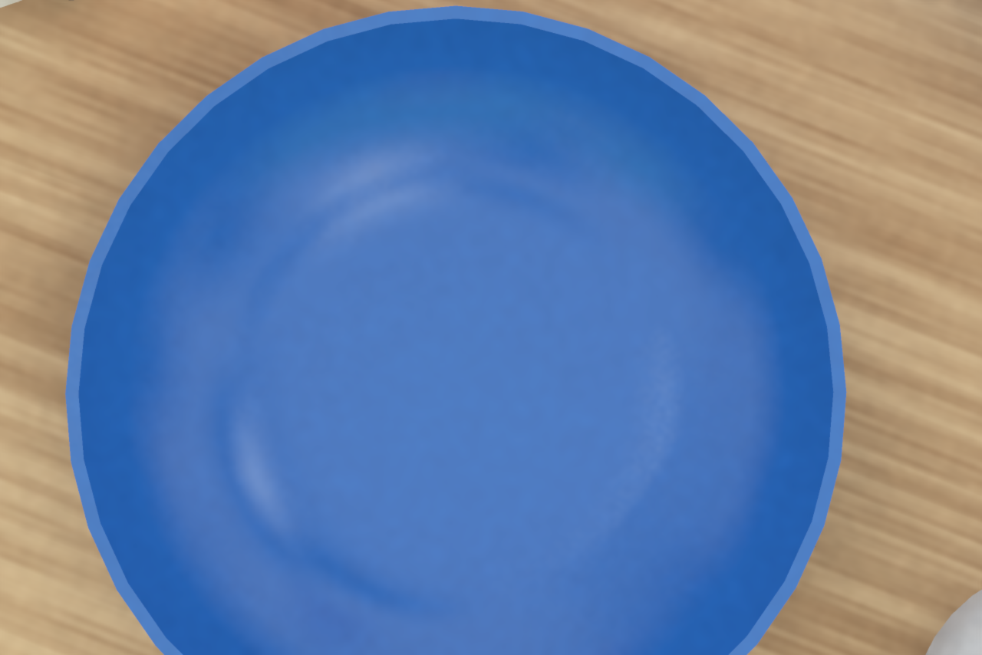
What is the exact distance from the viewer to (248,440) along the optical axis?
60.0 cm

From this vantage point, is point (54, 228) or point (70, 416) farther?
point (54, 228)

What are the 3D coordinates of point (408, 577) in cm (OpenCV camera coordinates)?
(-2.0, 6.1, 60.0)

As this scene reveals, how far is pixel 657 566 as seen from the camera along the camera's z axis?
1.947 ft

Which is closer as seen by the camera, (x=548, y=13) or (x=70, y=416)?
(x=70, y=416)

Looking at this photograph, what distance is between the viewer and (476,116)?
0.596 m

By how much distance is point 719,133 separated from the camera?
0.573 m

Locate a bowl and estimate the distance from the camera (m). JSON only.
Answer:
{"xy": [456, 357], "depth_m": 0.604}

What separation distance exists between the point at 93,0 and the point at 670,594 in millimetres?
203

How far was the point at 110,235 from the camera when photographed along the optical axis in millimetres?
569

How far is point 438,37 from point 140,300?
0.094 m

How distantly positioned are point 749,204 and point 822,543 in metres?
0.088

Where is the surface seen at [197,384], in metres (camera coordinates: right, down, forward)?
(-0.071, 0.014, 0.595)

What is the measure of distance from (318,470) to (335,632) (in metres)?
0.040

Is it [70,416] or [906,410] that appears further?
[906,410]

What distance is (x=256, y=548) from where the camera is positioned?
1.950 feet

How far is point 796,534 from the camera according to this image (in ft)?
1.869

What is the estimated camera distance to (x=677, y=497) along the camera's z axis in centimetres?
59.7
